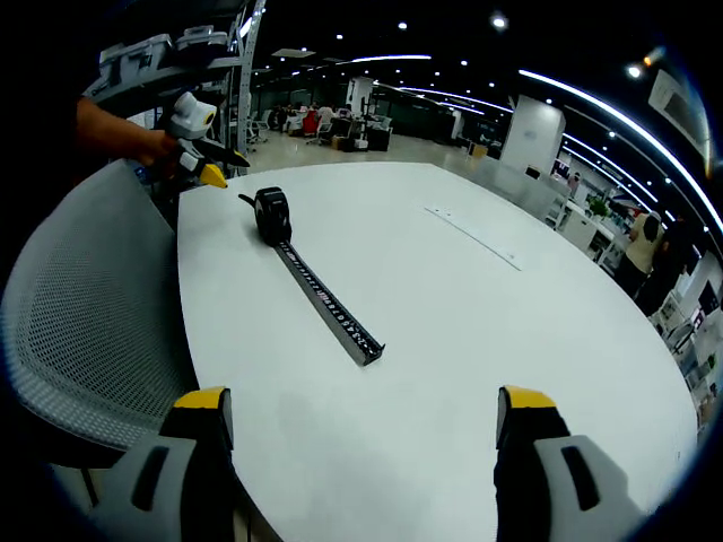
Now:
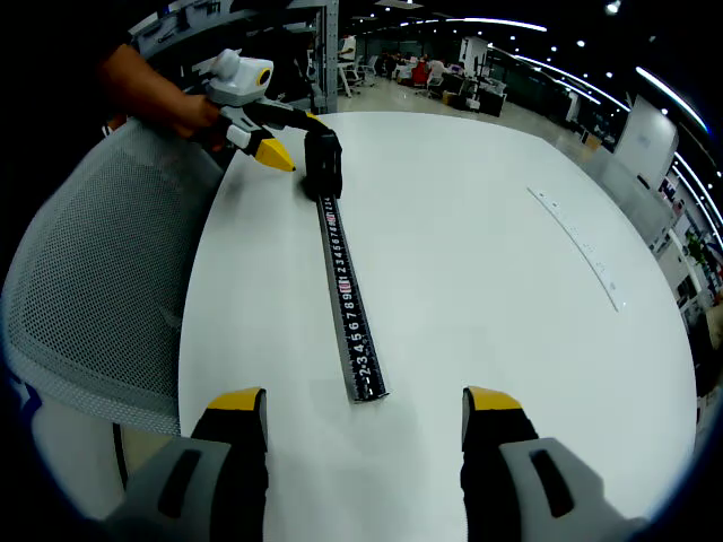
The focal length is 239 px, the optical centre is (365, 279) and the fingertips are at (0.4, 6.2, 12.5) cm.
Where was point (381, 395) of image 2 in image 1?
[379, 353]
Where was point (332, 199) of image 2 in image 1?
[286, 242]
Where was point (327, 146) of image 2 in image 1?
[278, 201]
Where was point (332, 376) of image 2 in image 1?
[335, 360]
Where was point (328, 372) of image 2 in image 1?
[330, 360]
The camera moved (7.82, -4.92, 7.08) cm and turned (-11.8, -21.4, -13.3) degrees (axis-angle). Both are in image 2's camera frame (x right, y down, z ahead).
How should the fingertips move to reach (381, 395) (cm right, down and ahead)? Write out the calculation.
Match in image 1: (379, 353)
Lens distortion: too large to triangulate
Estimated depth ~ 16.1 cm
Right of the camera ~ 1.1 cm
Down from the camera ~ 8.6 cm
From the fingertips = (right, down, depth) - fingertips = (1.1, 8.6, 16.1) - (0.4, 6.2, 12.5) = (0.7, 2.4, 3.6) cm
Would closing now pinch that exact spot? no
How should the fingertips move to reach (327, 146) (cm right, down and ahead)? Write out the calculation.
Match in image 1: (278, 201)
Lens distortion: noticeable, but triangulation still works here
With the camera's turn undone = (278, 201) rotated by (11.8, 21.4, 13.3) degrees = (393, 138)
Parallax in x = 393 - 327 = 66 px
Pixels from centre = 393 - 365 = 28 px
Depth = (focal length * move right - pixels from centre * move ahead) / parallax = (239 * 7.82 - 28 * 7.08) / 66 = (1868.98 - 198.24) / 66 = 1670.74 / 66 = 25.3 cm
Right of the camera ~ -4.6 cm
Down from the camera ~ -16.0 cm
From the fingertips = (right, down, depth) - fingertips = (-4.6, -16.0, 25.3) - (0.4, 6.2, 12.5) = (-5.0, -22.2, 12.8) cm
Would closing now pinch that exact spot? no
